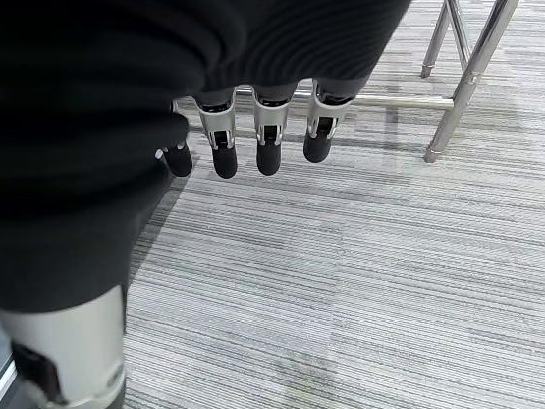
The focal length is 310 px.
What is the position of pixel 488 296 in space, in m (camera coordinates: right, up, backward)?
(0.407, -0.175, -0.629)

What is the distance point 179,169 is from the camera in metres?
0.158

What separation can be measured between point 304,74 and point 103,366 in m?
0.087

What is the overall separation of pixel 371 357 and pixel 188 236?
1.482ft

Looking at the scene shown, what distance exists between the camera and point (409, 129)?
3.111ft

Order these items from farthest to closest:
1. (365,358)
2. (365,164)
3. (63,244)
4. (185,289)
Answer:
(365,164) > (185,289) > (365,358) > (63,244)

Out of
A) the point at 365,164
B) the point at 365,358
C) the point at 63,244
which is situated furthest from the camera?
the point at 365,164

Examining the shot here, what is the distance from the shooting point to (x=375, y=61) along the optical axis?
0.086 metres

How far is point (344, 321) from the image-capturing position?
23.62 inches

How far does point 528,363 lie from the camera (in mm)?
552

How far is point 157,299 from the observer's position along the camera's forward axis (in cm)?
62.4

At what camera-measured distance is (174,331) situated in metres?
0.582

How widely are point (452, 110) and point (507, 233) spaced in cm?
28.9

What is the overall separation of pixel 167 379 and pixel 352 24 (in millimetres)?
613

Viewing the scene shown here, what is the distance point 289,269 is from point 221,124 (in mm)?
554

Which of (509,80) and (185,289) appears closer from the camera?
(185,289)

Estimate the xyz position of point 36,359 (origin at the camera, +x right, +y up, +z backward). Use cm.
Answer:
(-4.5, -3.0, -5.5)

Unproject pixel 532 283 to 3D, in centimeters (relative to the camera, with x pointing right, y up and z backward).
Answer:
(49.5, -15.2, -63.9)

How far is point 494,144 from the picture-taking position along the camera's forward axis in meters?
0.870

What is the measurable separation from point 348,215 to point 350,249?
9.4 cm

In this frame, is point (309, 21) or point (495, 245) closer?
point (309, 21)

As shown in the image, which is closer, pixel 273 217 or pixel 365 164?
pixel 273 217

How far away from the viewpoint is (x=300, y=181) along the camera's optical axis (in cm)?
83.0
